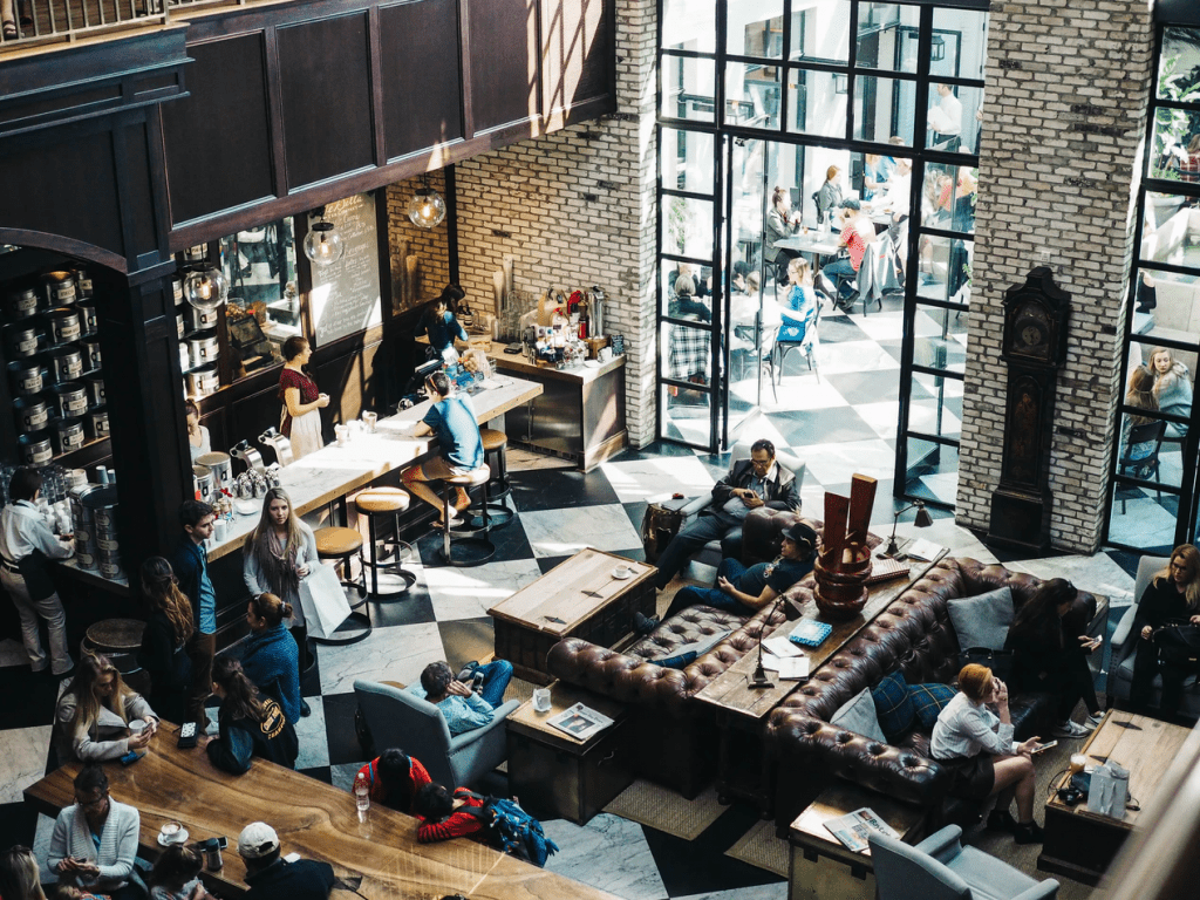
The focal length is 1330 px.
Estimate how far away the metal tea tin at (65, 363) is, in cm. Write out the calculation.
Edges: (65, 345), (70, 380)
True span ≈ 24.8 cm
Span in the image = √((70 − 65)² + (380 − 345)²) = 35 px
Depth = focal length × true span ÷ span in the image = 1330 × 24.8 ÷ 35 = 942.4 cm
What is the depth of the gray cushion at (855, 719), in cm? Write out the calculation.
Edges: (831, 718), (886, 741)
True span ≈ 31.9 cm
Span in the image = √((886 − 831)² + (741 − 718)²) = 60 px
Depth = focal length × true span ÷ span in the image = 1330 × 31.9 ÷ 60 = 707.1 cm
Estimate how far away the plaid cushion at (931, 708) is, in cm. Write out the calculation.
Edges: (909, 691), (957, 691)
True span ≈ 26.2 cm
Span in the image = 957 − 909 = 48 px
Depth = focal length × true span ÷ span in the image = 1330 × 26.2 ÷ 48 = 726.0 cm
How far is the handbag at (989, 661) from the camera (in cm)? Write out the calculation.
Edges: (958, 655), (1012, 667)
True span ≈ 32.6 cm
Span in the image = √((1012 − 958)² + (667 − 655)²) = 55 px
Depth = focal length × true span ÷ span in the image = 1330 × 32.6 ÷ 55 = 788.3 cm
